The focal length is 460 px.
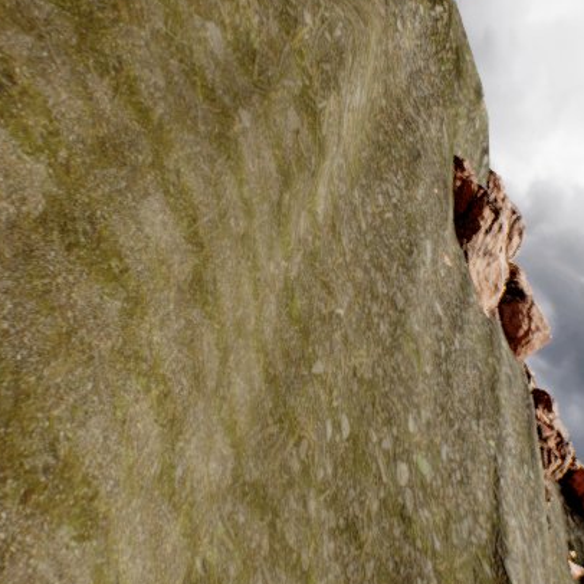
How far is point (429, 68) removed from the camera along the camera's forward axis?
160 ft

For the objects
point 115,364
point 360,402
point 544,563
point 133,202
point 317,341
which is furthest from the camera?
point 544,563

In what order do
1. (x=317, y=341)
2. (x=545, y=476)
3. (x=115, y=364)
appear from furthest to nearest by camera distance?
1. (x=545, y=476)
2. (x=317, y=341)
3. (x=115, y=364)

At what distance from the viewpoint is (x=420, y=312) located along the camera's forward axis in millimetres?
32526

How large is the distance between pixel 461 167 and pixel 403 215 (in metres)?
22.4

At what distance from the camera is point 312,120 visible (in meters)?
20.4

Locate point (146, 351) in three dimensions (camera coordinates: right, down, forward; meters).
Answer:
(-3.31, 1.37, 11.26)

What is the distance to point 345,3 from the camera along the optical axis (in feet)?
84.9

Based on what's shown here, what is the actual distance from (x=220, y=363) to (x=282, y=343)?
5175 millimetres

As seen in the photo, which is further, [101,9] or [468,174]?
[468,174]

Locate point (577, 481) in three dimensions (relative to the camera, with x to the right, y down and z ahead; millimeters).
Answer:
(39658, 26208, 60030)

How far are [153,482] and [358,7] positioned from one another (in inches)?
1106

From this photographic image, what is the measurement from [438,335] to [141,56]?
29.1 m

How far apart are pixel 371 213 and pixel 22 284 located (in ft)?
77.4

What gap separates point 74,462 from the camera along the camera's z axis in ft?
29.9

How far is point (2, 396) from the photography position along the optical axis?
842 cm

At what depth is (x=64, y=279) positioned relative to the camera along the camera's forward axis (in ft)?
31.9

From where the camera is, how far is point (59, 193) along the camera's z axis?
10.0m

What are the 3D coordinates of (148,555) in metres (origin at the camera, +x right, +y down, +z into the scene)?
(-3.17, 5.98, 11.12)

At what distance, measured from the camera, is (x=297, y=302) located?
2078cm

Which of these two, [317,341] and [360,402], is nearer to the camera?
[317,341]

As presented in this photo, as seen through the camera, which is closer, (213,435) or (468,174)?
(213,435)

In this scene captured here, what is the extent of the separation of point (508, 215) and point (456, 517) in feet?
182
